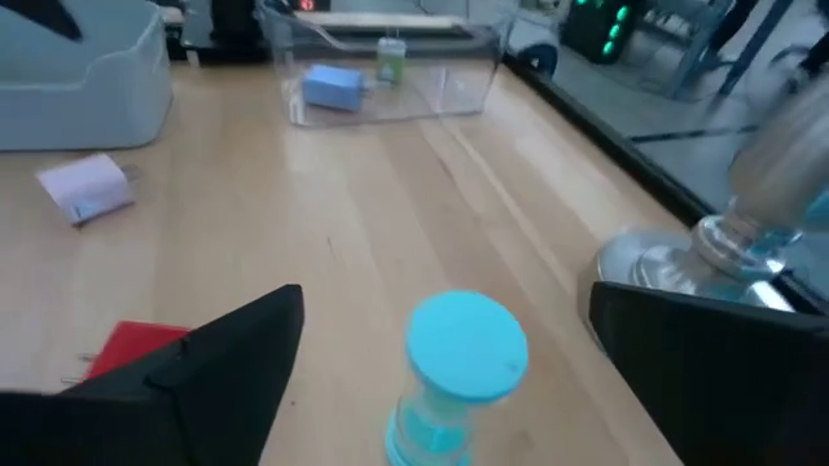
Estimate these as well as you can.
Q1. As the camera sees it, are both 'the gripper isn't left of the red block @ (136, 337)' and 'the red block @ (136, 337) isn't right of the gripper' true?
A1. Yes.

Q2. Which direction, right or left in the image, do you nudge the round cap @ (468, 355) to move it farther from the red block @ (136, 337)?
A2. Right.

